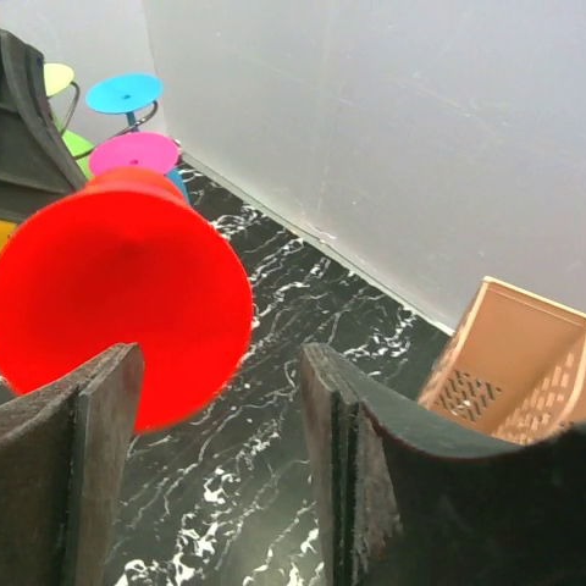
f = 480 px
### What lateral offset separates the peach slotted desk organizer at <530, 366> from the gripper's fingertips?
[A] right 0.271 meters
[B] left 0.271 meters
A

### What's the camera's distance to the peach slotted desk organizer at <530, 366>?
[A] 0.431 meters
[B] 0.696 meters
A

